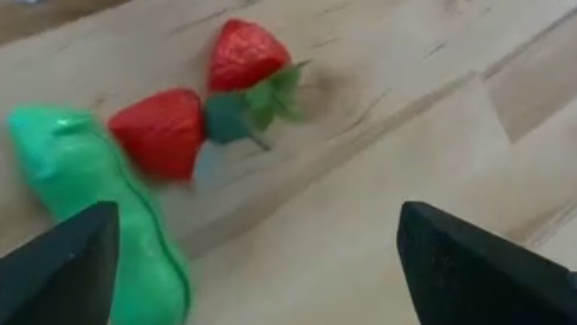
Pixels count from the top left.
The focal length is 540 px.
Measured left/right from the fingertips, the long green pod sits 5.5 centimeters to the left.
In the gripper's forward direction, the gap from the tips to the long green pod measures 5.6 centimeters.
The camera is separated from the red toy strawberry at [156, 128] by 18.0 centimeters.
